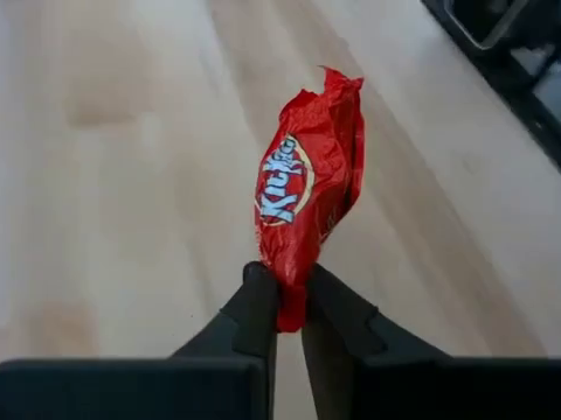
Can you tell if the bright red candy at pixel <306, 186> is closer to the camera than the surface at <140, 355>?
yes
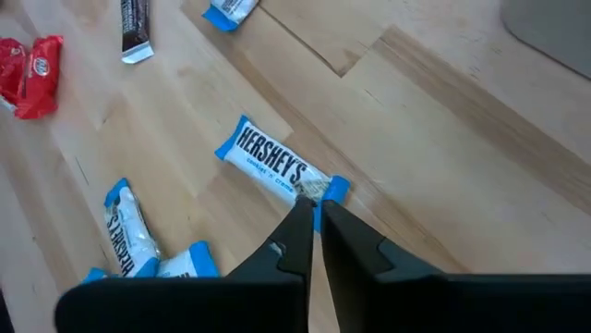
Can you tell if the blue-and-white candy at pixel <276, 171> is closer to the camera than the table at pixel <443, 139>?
no
